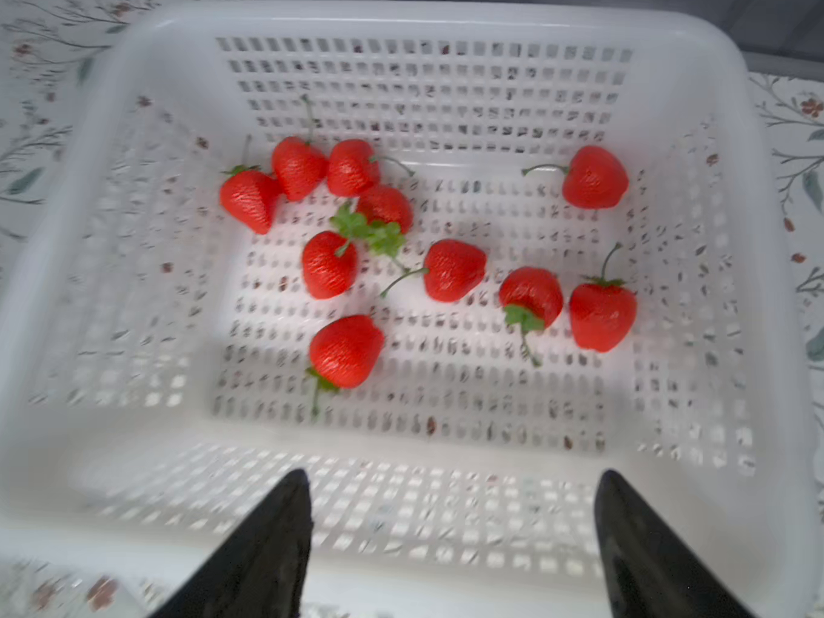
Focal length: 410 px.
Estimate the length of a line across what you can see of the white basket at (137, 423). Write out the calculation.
Physical size ≈ 35.4 cm
Opposite edges: (9, 285), (797, 331)
Size in pixels = √((797 - 9)² + (331 - 285)²) = 789 px
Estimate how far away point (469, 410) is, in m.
0.27
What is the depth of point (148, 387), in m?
0.25
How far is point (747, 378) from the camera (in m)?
0.18
